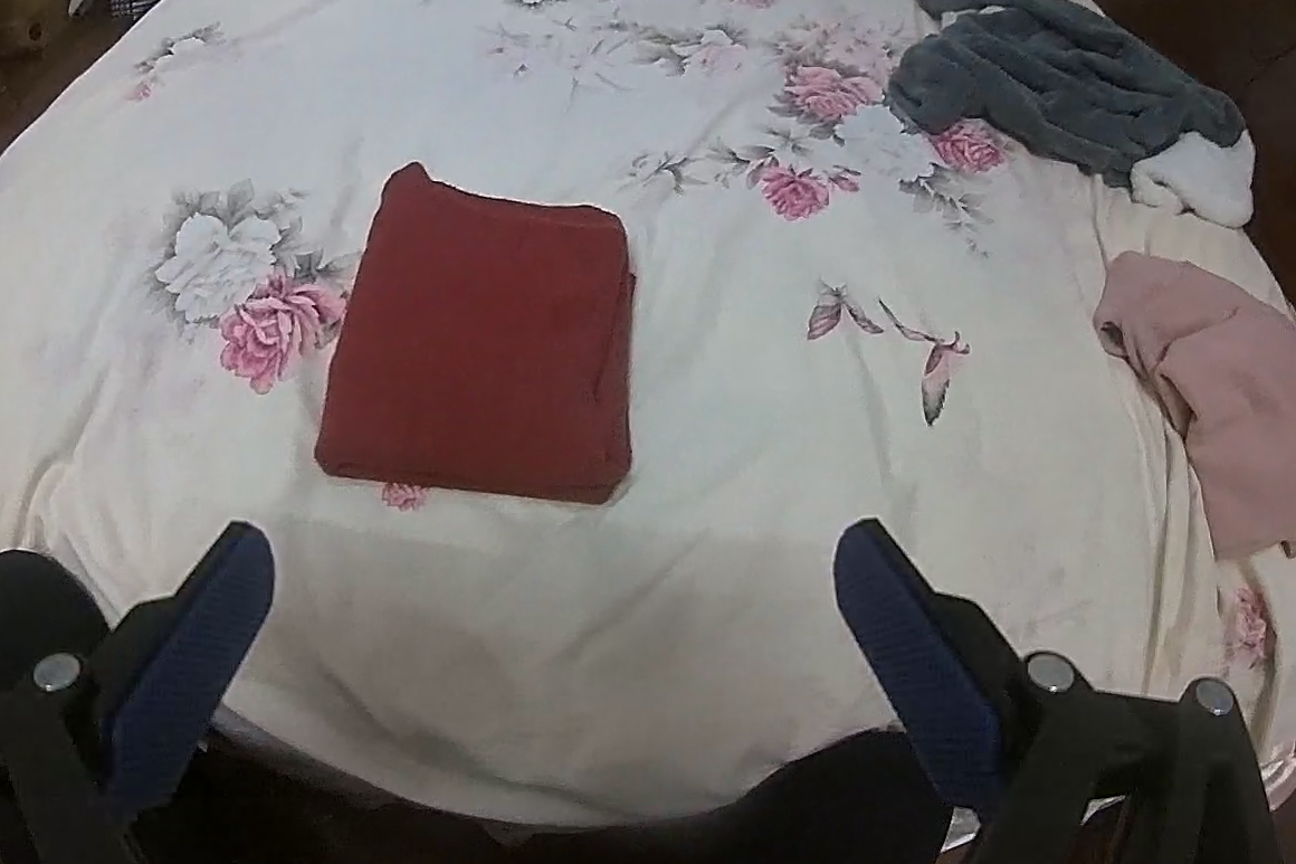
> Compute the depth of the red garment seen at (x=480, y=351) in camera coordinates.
Estimated at 54.0 centimeters.
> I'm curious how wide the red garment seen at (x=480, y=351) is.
23.5 centimeters or so.
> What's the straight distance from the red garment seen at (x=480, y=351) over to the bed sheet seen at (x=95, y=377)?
Approximately 35.8 centimeters.
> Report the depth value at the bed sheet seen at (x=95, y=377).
51.3 centimeters.
